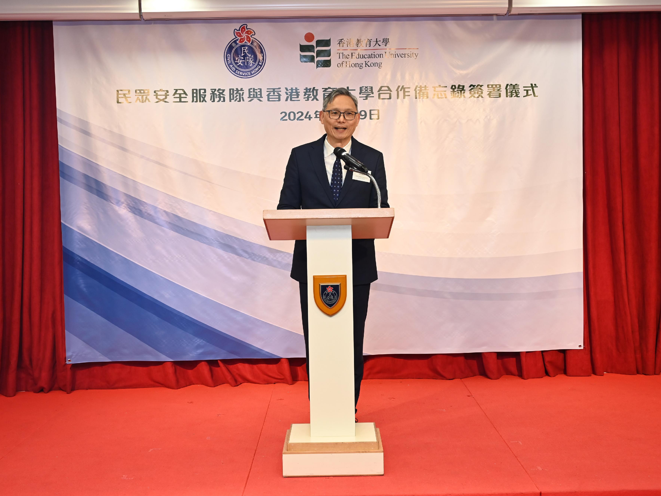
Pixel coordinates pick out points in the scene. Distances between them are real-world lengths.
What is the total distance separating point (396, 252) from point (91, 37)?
2.53 metres

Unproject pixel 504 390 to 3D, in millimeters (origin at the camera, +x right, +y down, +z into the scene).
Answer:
(1128, 923, 3625)

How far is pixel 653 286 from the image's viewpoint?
3882mm

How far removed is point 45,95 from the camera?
3816mm

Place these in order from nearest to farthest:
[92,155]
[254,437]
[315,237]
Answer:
[315,237] < [254,437] < [92,155]

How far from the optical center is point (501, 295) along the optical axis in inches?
152

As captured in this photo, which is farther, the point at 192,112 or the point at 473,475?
the point at 192,112

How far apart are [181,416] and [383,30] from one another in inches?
111

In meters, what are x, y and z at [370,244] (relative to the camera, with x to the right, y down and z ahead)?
(0.19, -0.02, 2.66)

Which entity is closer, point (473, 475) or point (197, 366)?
point (473, 475)

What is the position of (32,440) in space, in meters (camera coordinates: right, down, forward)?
(-1.55, 1.00, 2.89)

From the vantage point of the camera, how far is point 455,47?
383 centimetres

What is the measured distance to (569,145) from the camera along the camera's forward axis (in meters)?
3.85

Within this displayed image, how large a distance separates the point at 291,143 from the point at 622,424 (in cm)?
258

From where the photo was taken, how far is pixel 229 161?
3.79 metres

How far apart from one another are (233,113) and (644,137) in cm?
284

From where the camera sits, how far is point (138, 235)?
3.80 m

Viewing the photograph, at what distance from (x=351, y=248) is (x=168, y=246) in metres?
1.82

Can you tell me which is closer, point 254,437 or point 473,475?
point 473,475

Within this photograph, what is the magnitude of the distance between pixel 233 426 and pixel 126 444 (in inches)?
21.9

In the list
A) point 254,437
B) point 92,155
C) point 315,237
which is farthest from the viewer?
point 92,155

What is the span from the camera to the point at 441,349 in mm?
3876

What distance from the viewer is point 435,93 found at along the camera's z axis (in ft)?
12.6
